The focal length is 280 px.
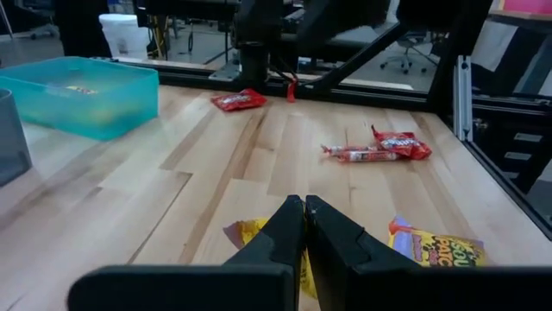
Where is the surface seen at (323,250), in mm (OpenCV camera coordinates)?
(12, 25, 76)

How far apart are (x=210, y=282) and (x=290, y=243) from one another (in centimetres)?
3.5

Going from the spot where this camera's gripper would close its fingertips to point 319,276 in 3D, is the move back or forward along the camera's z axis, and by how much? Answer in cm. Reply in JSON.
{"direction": "back", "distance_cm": 2.8}

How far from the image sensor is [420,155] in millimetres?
367

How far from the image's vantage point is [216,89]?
1.813 ft

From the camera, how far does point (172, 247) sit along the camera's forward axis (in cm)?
22.8

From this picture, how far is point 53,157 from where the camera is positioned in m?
0.326

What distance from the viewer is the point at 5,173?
0.278m

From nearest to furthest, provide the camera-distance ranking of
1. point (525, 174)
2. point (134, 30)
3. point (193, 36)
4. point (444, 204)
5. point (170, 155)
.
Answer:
1. point (444, 204)
2. point (170, 155)
3. point (525, 174)
4. point (134, 30)
5. point (193, 36)

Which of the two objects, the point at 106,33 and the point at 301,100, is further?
the point at 106,33

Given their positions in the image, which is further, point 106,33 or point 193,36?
point 193,36

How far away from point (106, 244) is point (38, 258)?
0.046m

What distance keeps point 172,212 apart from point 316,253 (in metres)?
0.212

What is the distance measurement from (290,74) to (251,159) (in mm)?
297

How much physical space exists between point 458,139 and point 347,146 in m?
0.188

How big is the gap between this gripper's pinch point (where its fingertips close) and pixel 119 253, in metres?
0.184

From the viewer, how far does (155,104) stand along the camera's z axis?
42.9 cm

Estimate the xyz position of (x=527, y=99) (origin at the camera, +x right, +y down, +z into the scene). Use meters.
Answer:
(0.498, -0.117, 0.553)

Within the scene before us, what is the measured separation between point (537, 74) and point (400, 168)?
2086 mm

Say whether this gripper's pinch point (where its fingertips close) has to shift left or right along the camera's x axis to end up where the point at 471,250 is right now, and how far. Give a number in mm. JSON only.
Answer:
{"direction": "right", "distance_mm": 142}

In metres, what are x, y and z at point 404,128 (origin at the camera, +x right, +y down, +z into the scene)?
(0.206, -0.049, 0.454)

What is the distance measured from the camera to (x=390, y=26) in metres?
0.468

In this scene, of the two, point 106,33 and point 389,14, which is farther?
point 106,33

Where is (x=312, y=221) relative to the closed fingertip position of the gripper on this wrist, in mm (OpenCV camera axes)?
(0, 0, -24)

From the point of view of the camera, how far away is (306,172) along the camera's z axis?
0.331 meters

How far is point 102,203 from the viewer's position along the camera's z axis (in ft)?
0.873

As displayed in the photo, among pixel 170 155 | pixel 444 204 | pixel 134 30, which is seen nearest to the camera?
pixel 444 204
